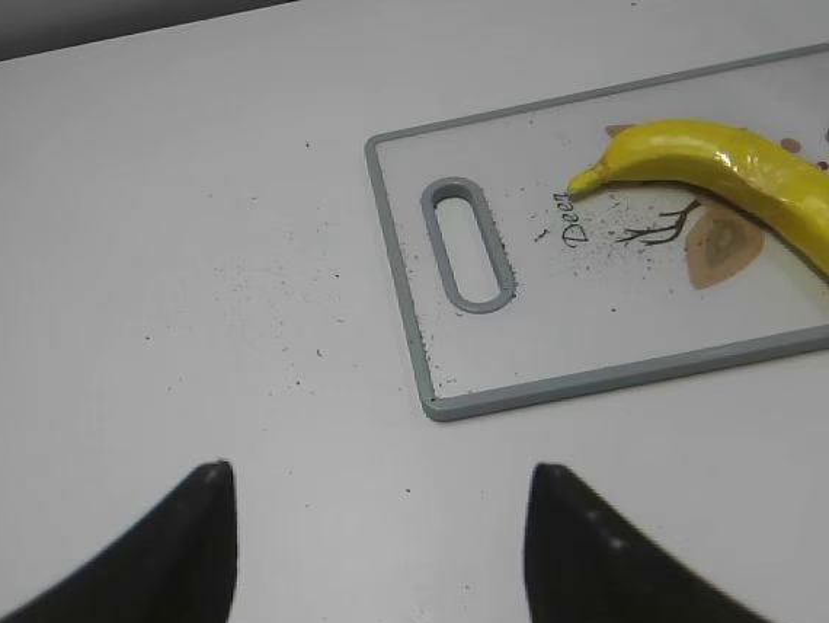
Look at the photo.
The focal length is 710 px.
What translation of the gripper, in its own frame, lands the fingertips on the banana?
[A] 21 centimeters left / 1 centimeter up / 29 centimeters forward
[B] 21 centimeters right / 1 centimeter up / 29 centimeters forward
B
